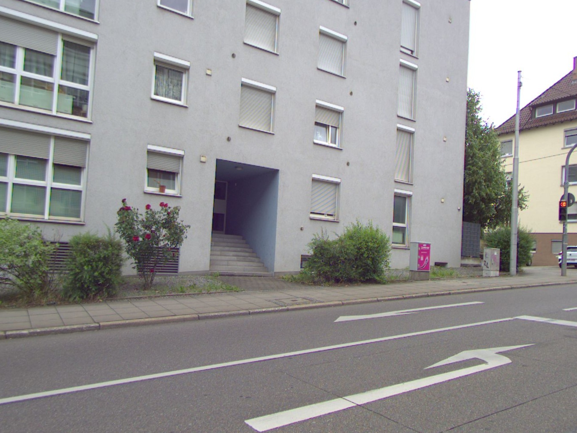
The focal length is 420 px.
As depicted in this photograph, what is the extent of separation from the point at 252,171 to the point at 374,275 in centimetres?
604

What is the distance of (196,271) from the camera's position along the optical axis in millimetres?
13129

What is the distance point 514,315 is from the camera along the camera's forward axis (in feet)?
27.8

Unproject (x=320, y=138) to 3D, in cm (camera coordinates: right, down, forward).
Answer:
(120, -287, 1646)

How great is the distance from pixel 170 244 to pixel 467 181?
16.7 metres

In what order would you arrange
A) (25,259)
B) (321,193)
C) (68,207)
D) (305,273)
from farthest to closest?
(321,193), (305,273), (68,207), (25,259)

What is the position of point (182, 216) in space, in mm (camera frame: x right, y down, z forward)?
(-3334, 12, 12913)

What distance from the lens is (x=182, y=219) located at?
42.3 feet

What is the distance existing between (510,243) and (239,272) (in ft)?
38.7

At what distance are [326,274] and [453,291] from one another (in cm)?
370

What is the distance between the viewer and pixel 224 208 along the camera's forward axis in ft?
59.9

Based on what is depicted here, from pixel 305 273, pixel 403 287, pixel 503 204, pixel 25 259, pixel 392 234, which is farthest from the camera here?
pixel 503 204

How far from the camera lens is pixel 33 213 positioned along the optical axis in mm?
10673

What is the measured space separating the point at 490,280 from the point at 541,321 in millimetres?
7452

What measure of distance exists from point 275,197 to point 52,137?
7300mm

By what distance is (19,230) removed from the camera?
8.36m

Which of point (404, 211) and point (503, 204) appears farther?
point (503, 204)

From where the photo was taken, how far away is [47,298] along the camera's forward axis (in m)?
8.44

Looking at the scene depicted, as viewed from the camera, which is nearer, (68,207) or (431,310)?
(431,310)

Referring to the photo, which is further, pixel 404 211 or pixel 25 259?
pixel 404 211

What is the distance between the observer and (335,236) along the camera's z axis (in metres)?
13.8

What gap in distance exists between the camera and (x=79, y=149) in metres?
11.4

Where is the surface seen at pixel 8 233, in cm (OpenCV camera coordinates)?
(-584, 33, 832)
